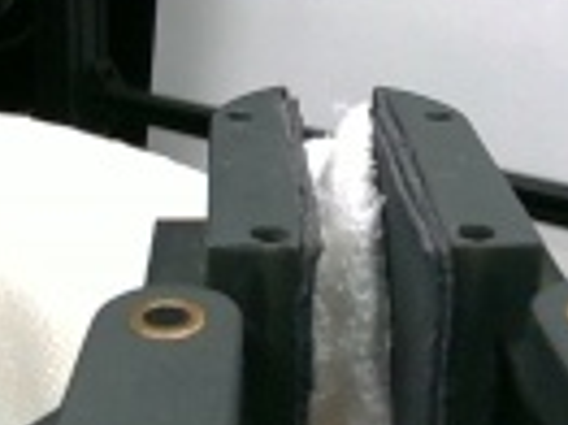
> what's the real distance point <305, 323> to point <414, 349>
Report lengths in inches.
approx. 0.5 inches
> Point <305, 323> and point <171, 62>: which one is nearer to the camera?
point <305, 323>
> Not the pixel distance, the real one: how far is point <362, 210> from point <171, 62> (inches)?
approx. 62.3 inches
